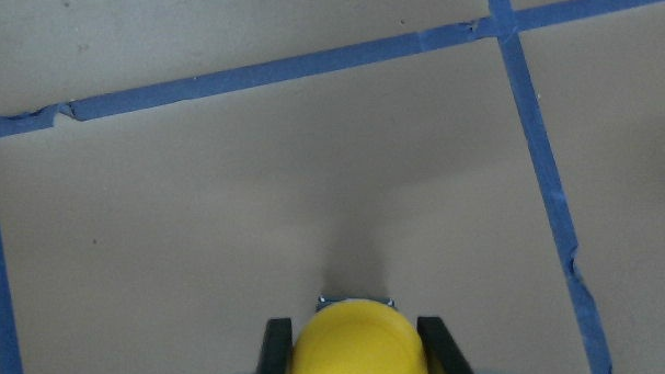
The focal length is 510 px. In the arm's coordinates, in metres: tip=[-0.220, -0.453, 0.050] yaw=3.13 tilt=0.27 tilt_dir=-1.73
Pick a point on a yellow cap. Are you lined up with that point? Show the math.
Yellow cap: pixel (359, 363)
Spot straight below the gripper: (355, 354)
Error right in the picture: about -0.001 m
Error up in the picture: about 0.002 m
Picture right, in the arm's axes = (cos(yaw), sin(yaw)) = (cos(3.13), sin(3.13)) = (-1.000, 0.012)
Picture up, in the arm's axes = (-sin(yaw), cos(yaw)) = (-0.012, -1.000)
Move = error right * picture right + error up * picture up = -0.001 * (-1.000, 0.012) + 0.002 * (-0.012, -1.000) = (0.001, -0.002) m
Goal = tip + move = (-0.220, -0.453) + (0.001, -0.002) = (-0.219, -0.455) m
Length of the move = sqrt(0.001^2 + (-0.002)^2) = 0.002 m
Lined up (within 0.02 m)? 0.002 < 0.02, so yes
